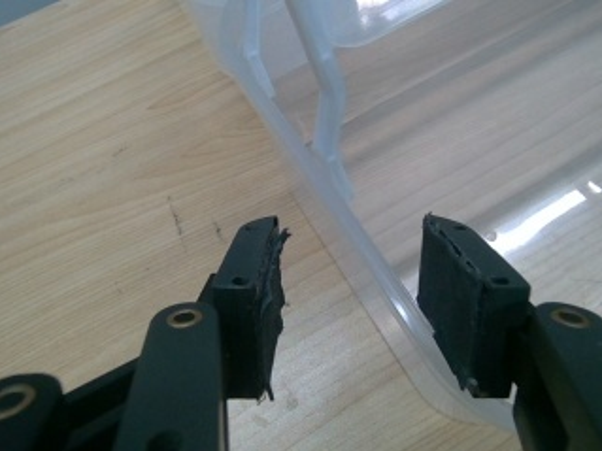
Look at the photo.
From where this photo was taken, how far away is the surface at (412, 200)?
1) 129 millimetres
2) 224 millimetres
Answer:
2
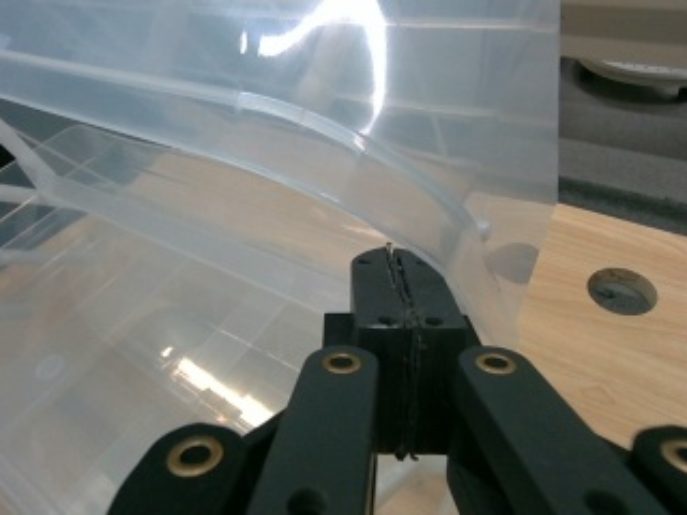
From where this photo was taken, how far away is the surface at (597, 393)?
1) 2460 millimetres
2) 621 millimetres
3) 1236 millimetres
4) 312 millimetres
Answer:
4
